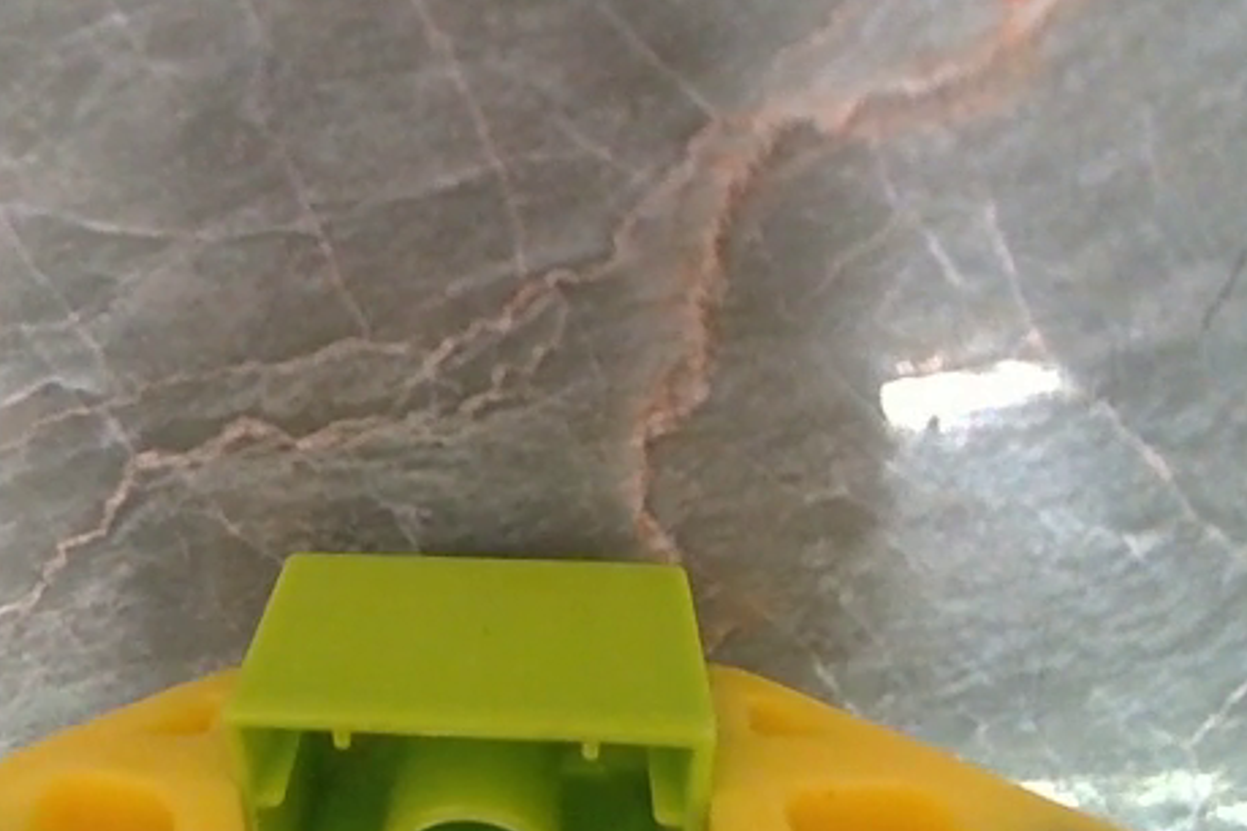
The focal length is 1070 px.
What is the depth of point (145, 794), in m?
0.069
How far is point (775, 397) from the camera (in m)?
0.083
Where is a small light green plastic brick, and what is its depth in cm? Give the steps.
Location: (411, 816)
Endpoints: (240, 769), (710, 769)
Span in pixels = 710 - 240 = 470 px
Actual span ≈ 3.3 cm
Distance = focal length · actual span / span in pixels = 1070 · 3.3 / 470 = 7.5 cm
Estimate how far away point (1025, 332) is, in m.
0.079
